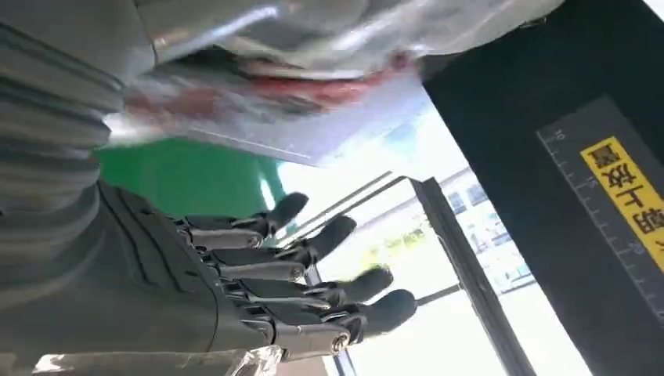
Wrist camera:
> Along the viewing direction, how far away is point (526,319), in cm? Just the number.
255.3
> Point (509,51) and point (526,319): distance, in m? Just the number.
2.838
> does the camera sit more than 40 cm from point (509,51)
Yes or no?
No.
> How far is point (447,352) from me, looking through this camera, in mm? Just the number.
2807
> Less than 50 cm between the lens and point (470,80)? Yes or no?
Yes.
